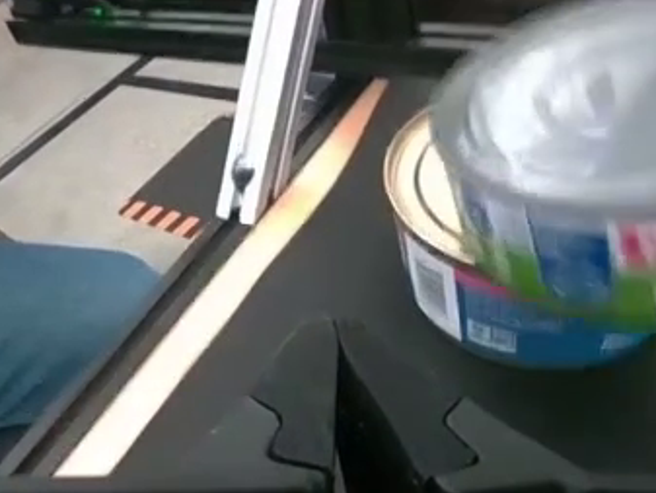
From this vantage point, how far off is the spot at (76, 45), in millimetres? 396 mm.
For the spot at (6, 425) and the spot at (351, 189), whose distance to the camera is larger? The spot at (6, 425).
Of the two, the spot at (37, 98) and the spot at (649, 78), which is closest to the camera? The spot at (649, 78).
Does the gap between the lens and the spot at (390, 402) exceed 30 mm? Yes.
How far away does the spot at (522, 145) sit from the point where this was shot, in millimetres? 128 mm.
